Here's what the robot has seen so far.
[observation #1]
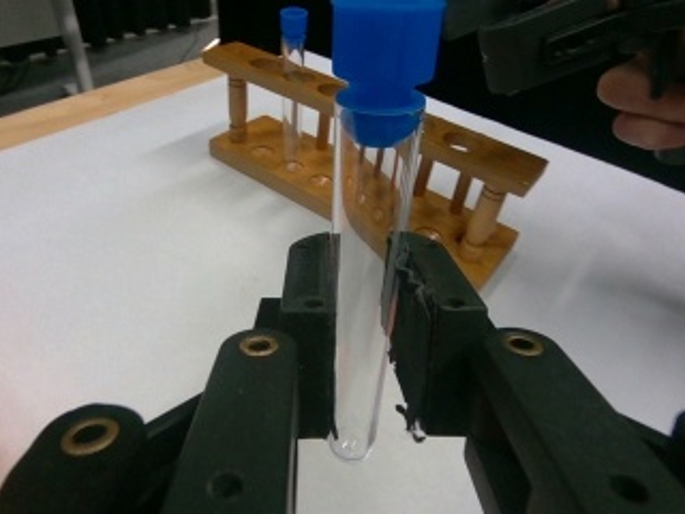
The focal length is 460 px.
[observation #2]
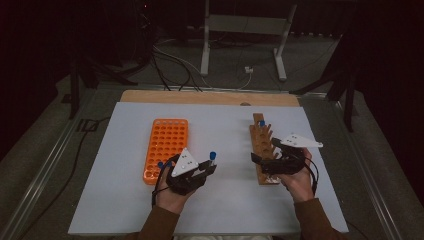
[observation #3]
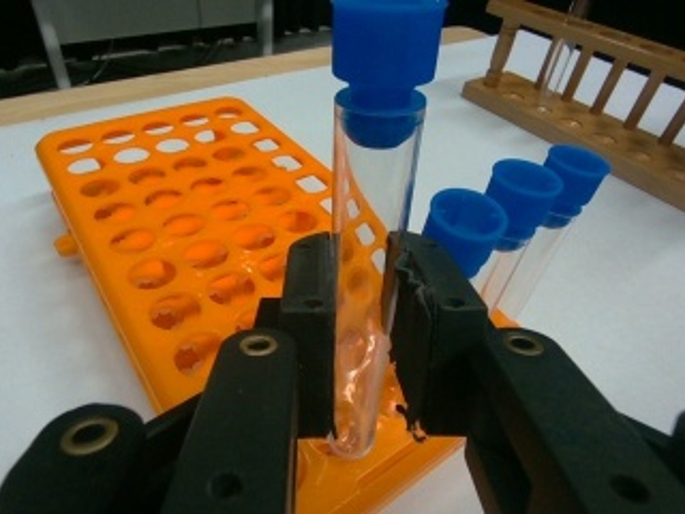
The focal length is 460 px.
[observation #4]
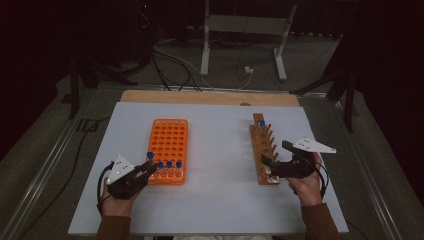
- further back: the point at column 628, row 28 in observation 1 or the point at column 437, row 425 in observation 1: point at column 628, row 28 in observation 1
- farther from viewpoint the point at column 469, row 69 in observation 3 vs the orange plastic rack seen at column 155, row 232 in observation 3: point at column 469, row 69 in observation 3
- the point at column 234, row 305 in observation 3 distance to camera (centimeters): 17.1
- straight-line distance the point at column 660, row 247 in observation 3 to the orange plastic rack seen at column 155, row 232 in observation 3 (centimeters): 30.7
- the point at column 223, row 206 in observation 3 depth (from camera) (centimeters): 21.5
